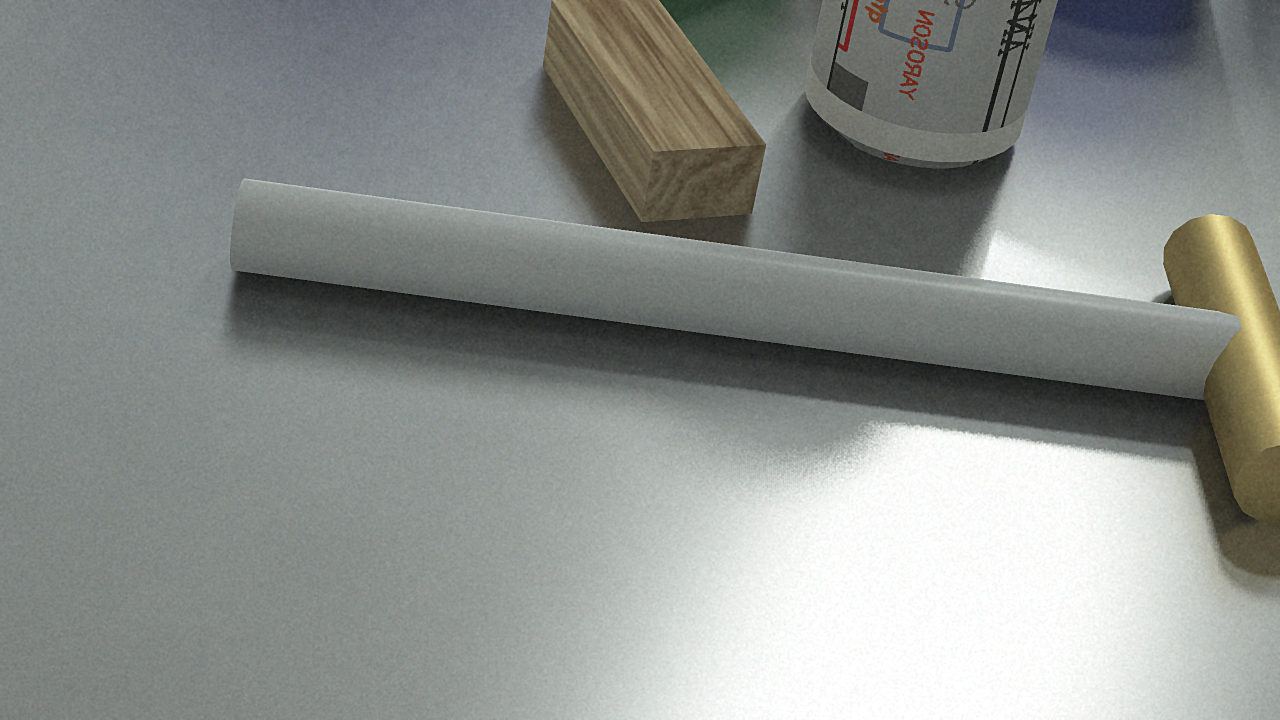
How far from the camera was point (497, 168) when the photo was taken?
67.3 centimetres

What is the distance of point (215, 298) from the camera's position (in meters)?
0.598

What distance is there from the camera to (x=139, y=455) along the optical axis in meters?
0.541

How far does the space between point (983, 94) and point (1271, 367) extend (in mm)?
141

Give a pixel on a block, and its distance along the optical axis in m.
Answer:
(653, 109), 0.666 m

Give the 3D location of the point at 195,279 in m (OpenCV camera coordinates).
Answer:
(-0.119, -0.022, 0.604)

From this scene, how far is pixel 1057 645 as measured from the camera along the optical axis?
0.534 metres

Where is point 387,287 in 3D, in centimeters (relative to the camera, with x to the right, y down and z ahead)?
(-6.8, -1.9, 60.3)

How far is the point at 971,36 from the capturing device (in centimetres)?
67.7

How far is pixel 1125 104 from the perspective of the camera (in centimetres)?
76.6

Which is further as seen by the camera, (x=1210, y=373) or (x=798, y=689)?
(x=1210, y=373)

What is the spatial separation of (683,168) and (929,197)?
0.088 m

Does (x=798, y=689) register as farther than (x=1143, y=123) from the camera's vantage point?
No

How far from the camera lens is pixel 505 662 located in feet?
1.646

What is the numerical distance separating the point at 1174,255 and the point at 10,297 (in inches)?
12.94

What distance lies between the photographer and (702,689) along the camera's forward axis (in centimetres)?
50.4

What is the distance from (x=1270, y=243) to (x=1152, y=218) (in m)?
0.037

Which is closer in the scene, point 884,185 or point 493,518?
point 493,518
